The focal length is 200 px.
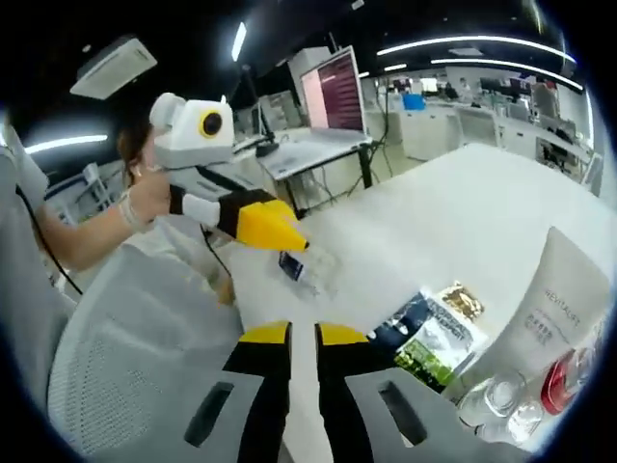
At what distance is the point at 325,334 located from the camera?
3.70 inches

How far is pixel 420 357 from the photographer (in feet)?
0.535

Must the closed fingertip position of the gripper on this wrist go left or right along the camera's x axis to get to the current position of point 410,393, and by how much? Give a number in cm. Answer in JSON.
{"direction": "right", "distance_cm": 2.2}

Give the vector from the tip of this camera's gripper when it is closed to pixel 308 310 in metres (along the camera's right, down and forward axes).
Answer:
(-0.006, 0.053, 0.143)

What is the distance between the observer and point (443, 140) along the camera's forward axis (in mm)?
1853

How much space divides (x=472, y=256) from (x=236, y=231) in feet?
1.101

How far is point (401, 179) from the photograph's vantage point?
1.714ft

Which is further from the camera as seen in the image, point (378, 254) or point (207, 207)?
point (378, 254)

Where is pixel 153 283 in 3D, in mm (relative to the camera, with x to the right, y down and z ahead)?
(-213, 71, 223)

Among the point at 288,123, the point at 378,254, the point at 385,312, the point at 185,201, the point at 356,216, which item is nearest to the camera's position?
the point at 185,201

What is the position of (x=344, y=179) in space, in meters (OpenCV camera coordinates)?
(0.417, -0.559, 2.094)

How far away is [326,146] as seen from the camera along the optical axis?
0.498 m

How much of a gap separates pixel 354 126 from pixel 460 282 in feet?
1.385

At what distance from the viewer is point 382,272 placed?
0.287m

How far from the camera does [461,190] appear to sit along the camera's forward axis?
39.6 centimetres

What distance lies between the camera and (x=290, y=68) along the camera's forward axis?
410.5 centimetres

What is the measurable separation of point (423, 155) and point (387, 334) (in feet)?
9.349

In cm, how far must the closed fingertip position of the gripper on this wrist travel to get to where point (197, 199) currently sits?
12.1

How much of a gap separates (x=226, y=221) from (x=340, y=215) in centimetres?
34.2

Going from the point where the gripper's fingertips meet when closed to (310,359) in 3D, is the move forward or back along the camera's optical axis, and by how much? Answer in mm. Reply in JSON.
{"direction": "forward", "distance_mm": 79}

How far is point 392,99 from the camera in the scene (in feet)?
7.950

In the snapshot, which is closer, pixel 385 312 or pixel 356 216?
pixel 385 312

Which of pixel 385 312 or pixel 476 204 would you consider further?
pixel 476 204

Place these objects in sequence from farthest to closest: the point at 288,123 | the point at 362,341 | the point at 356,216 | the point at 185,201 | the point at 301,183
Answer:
the point at 288,123
the point at 301,183
the point at 356,216
the point at 185,201
the point at 362,341

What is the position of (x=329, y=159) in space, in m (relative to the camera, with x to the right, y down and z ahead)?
(0.054, -0.164, 0.439)

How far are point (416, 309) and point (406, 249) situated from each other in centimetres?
12.0

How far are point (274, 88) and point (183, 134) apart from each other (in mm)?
5737
